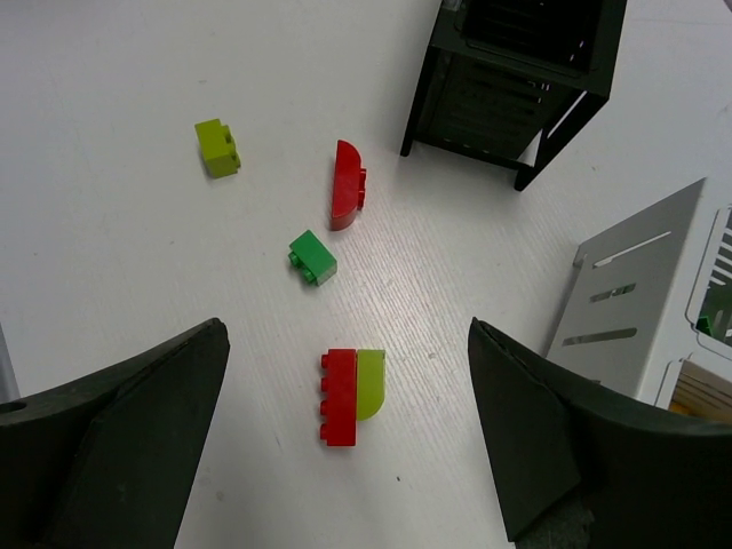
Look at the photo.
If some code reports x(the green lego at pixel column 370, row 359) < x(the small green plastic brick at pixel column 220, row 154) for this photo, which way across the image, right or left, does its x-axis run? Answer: left
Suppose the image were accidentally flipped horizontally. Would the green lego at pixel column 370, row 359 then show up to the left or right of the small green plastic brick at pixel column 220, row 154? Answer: left
